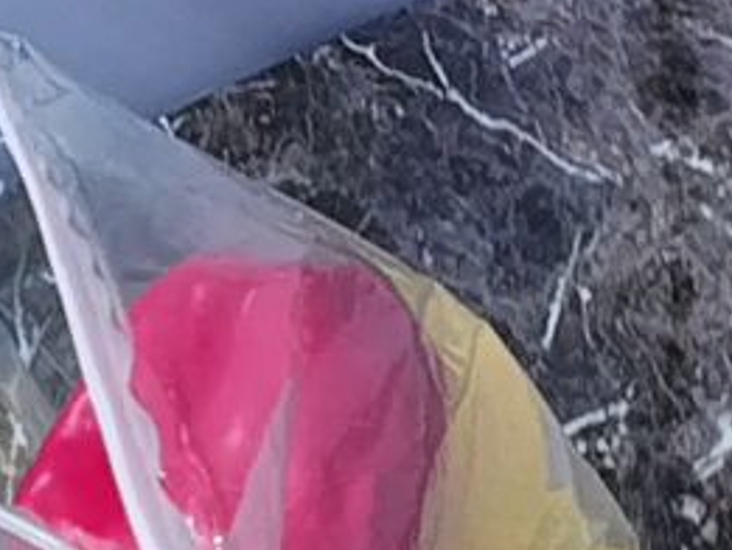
* **camera-to-spot at pixel 234,23 distance:** 77.4 centimeters
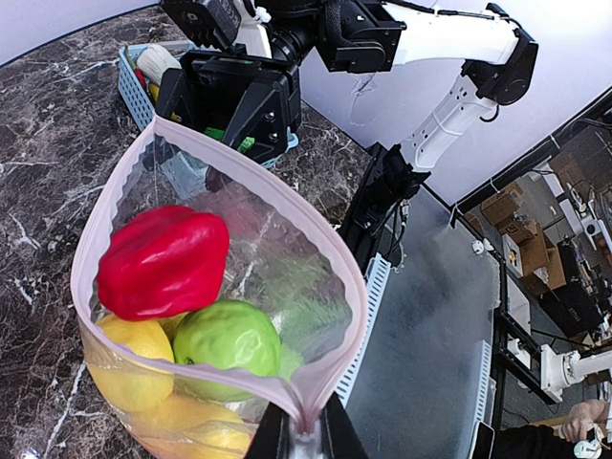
* **camera-to-spot at pixel 442,421 distance:** 50.3 centimeters
